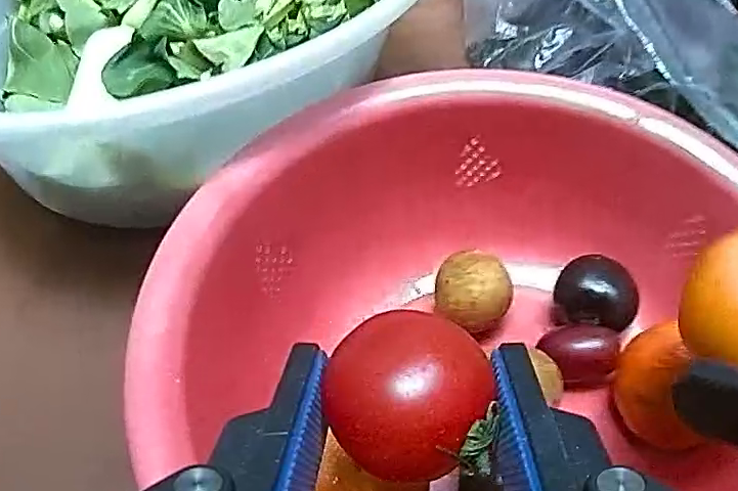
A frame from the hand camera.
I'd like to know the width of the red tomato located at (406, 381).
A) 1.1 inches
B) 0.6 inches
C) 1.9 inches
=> A
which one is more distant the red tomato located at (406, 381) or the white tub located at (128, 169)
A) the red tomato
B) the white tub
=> B
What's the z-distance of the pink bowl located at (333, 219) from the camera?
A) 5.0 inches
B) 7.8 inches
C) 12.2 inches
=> B
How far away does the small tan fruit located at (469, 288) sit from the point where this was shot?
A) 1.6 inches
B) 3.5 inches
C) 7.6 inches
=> C
